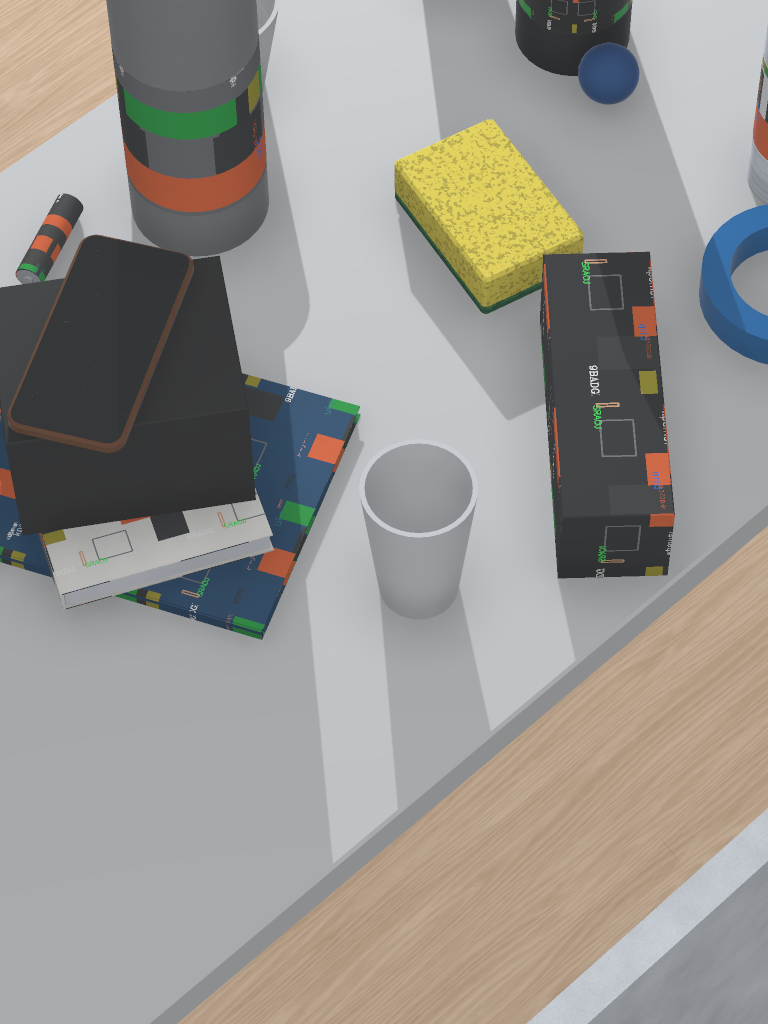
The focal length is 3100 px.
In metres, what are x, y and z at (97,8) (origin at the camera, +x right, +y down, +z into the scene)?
(-0.274, -0.482, 2.969)

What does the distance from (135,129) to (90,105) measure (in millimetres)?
1046

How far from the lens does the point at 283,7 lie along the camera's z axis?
2.071 metres

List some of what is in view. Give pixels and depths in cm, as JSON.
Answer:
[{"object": "sponge", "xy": [485, 213], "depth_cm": 192.5}, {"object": "phone", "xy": [101, 344], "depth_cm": 175.6}]

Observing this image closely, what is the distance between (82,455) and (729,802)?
89.9 cm

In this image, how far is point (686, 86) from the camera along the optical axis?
2028mm

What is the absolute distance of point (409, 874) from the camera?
2.449 m

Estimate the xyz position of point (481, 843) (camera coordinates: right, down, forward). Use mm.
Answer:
(78, 264, 2464)

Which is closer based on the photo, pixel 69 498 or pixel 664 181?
pixel 69 498

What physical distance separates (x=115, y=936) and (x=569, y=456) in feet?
1.239

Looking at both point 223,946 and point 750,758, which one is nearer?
point 223,946

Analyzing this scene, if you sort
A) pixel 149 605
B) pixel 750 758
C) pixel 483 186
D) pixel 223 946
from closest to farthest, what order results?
pixel 223 946 < pixel 149 605 < pixel 483 186 < pixel 750 758

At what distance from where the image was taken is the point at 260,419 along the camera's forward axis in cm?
187.1

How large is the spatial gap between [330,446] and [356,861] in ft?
0.879

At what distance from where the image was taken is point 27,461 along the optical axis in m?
1.745

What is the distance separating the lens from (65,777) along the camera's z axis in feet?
5.726

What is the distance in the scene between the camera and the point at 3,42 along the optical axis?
2946 millimetres

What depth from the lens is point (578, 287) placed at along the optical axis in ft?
6.083
